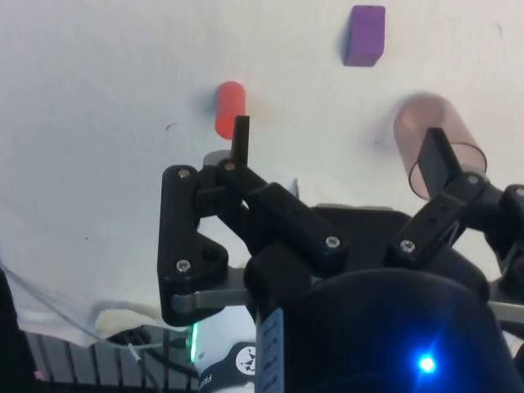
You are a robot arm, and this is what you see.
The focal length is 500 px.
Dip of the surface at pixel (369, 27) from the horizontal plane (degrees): 44
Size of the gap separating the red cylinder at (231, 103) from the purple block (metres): 0.099
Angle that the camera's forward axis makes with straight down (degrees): 41
